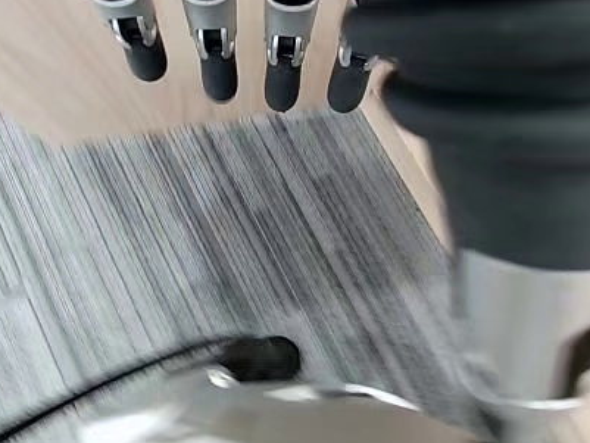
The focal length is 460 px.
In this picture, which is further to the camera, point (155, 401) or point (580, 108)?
point (155, 401)

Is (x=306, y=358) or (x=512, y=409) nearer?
(x=512, y=409)

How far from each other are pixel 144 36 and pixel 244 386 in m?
0.148

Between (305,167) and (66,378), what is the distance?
41.7cm

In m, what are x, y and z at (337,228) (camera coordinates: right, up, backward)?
(0.056, -0.009, -0.635)

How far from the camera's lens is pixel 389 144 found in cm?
63.5

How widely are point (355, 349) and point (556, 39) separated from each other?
1.950 ft

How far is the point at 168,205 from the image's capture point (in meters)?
0.616

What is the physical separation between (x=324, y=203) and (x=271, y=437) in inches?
19.06

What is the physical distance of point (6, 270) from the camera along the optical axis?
0.581 meters

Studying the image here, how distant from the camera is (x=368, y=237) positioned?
637 mm

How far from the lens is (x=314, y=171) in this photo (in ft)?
2.118

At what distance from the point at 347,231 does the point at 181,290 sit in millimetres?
237

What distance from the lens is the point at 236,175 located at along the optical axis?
63.2 cm

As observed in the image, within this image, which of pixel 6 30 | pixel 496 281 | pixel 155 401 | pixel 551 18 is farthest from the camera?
pixel 6 30

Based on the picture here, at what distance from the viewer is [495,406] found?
0.276ft

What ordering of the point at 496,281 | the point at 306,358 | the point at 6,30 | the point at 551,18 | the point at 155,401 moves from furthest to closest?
the point at 306,358
the point at 6,30
the point at 155,401
the point at 496,281
the point at 551,18

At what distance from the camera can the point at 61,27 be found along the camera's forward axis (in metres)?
0.345

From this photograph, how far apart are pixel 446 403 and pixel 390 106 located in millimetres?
624

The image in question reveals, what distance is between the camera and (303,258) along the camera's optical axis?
0.623 m

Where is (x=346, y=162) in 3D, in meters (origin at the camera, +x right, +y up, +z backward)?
(0.070, 0.083, -0.652)

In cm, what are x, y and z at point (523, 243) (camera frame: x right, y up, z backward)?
(2.9, -0.3, -6.2)

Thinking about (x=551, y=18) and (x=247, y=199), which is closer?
(x=551, y=18)
